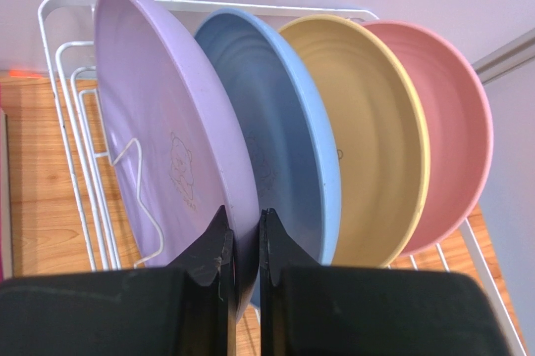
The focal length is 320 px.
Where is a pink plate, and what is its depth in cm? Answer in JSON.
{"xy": [444, 78], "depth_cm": 22.4}
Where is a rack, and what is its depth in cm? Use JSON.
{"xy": [105, 240], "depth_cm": 27.9}
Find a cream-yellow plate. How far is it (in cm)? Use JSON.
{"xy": [389, 206], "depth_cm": 20.2}
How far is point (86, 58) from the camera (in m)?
0.289
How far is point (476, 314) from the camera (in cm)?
3.2
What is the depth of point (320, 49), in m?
0.226
